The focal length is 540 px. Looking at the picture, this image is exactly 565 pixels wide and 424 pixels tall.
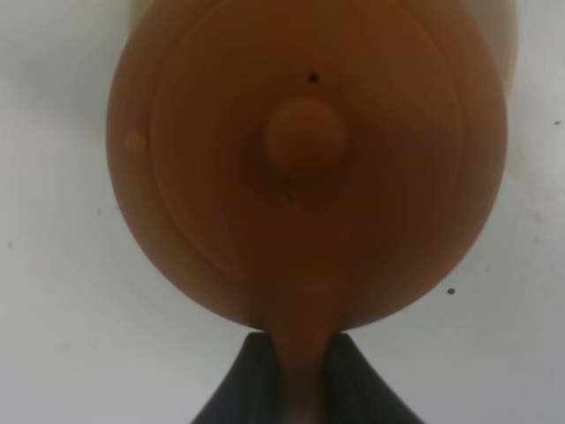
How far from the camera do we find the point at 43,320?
0.619 feet

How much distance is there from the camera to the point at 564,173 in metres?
0.151
